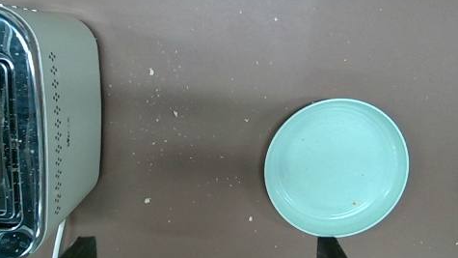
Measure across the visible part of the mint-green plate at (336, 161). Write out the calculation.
Physical size ≈ 20.0 cm
Opposite edges: (264, 167), (408, 167)
Apparent size = 408 - 264 = 144 px
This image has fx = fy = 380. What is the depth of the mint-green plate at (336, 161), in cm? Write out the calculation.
Distance from the camera = focal length · physical size / apparent size = 380 · 20.0 / 144 = 52.8 cm
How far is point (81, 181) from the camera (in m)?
0.45
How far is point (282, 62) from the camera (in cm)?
50.7
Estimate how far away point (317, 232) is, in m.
0.53
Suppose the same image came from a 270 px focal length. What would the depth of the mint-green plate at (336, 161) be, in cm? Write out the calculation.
Distance from the camera = focal length · physical size / apparent size = 270 · 20.0 / 144 = 37.5 cm
